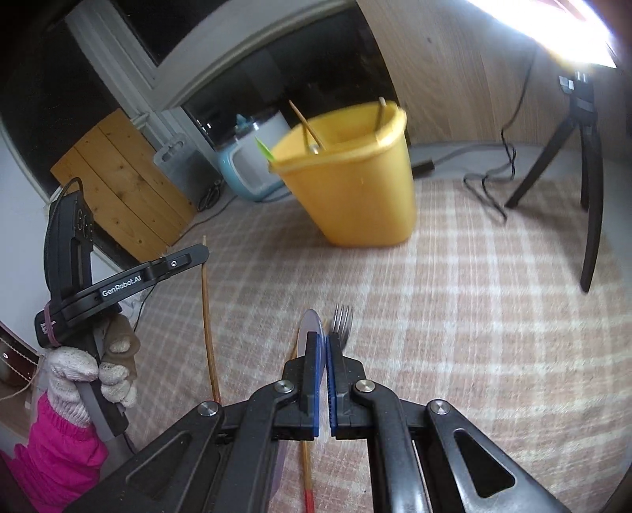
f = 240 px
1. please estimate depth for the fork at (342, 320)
24.9 cm.
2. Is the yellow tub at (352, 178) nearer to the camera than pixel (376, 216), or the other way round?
The yellow tub at (352, 178).
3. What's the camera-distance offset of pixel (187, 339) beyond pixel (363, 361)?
12.7 cm.
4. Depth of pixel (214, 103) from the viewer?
52.7 cm.
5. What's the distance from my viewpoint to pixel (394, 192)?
21.5 cm.
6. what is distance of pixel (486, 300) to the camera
19.2 cm.
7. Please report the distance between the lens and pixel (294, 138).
26.2 cm.
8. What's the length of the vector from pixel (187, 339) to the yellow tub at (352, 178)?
33.9 cm.
